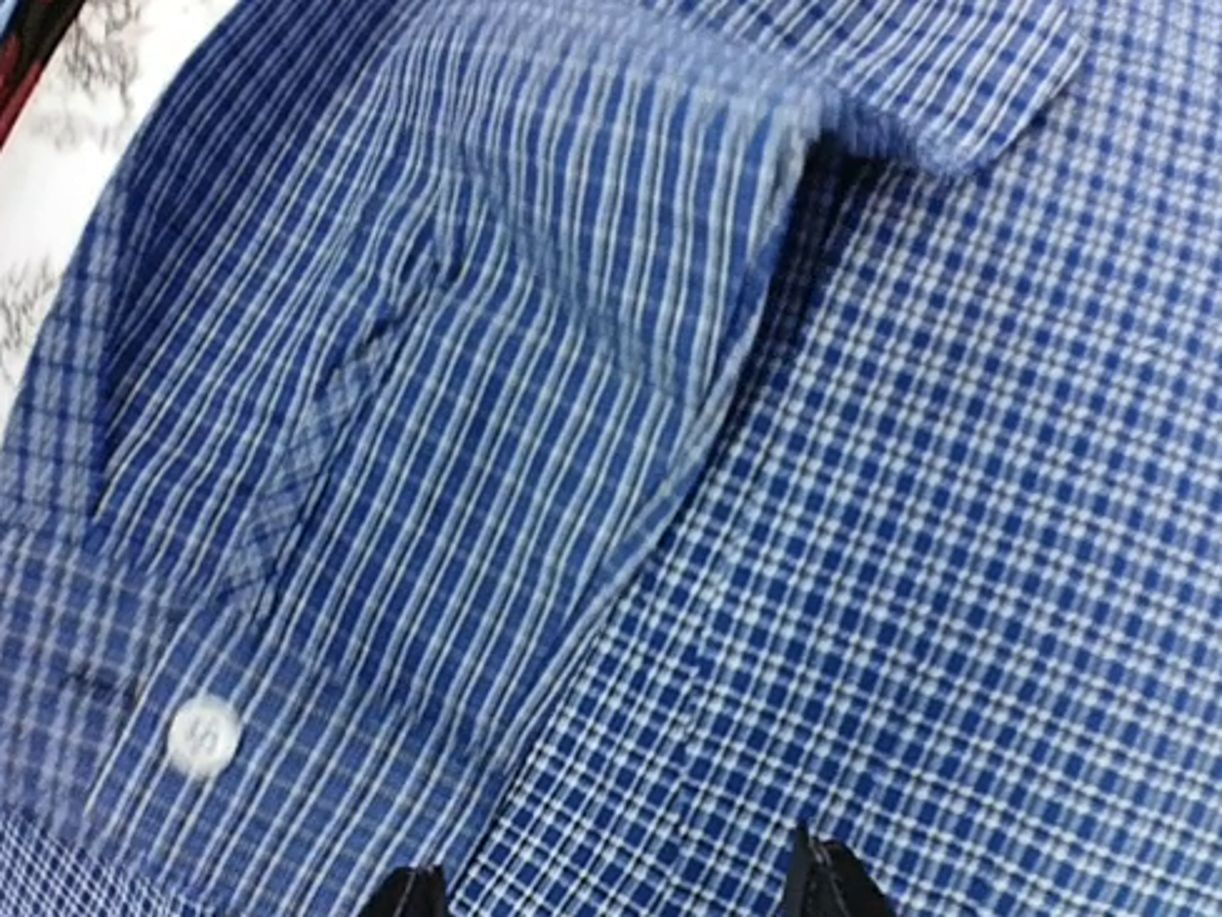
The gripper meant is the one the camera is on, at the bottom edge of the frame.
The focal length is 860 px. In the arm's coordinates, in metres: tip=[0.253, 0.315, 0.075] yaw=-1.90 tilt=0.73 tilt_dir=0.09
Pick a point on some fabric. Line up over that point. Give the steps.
Fabric: pixel (1015, 600)
Going straight down, the gripper lands at: (707, 811)
Offset right in the image ≈ 0.058 m
Offset up in the image ≈ 0.037 m
Image right, in the arm's axes = (cos(yaw), sin(yaw)) = (cos(-1.90), sin(-1.90)) = (-0.323, -0.946)
Image up, in the arm's axes = (-sin(yaw), cos(yaw)) = (0.946, -0.323)
Move = offset right × image right + offset up × image up = 0.058 × (-0.323, -0.946) + 0.037 × (0.946, -0.323) = (0.016, -0.067) m
Goal = tip + move = (0.253, 0.315) + (0.016, -0.067) = (0.269, 0.248) m
Length of the move = √(0.016² + (-0.067)²) = 0.069 m
Lined up before moving (within 0.02 m)? 0.069 ≥ 0.02, so no
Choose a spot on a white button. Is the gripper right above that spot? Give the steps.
White button: pixel (201, 740)
Going straight down, the gripper lands at: (707, 811)
Offset right in the image ≈ -0.111 m
Offset up in the image ≈ 0.009 m
Image right, in the arm's axes = (cos(yaw), sin(yaw)) = (cos(-1.90), sin(-1.90)) = (-0.323, -0.946)
Image up, in the arm's axes = (-sin(yaw), cos(yaw)) = (0.946, -0.323)
Move = offset right × image right + offset up × image up = -0.111 × (-0.323, -0.946) + 0.009 × (0.946, -0.323) = (0.044, 0.102) m
Goal = tip + move = (0.253, 0.315) + (0.044, 0.102) = (0.297, 0.417) m
Length of the move = √(0.044² + 0.102²) = 0.111 m
Lined up (within 0.02 m)? 0.111 ≥ 0.02, so no
